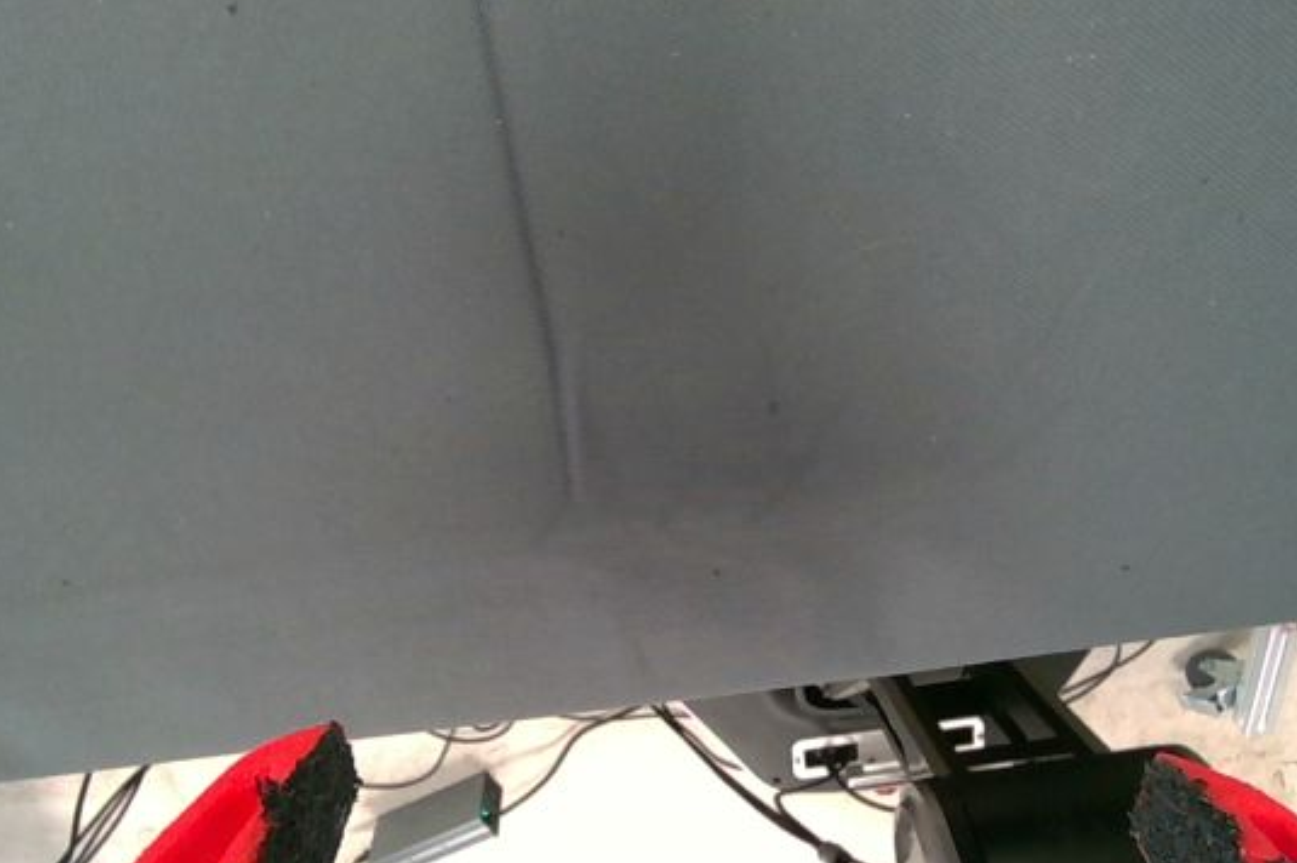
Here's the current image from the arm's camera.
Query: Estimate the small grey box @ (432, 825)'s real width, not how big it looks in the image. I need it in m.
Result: 0.10
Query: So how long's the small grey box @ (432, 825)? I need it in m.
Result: 0.22
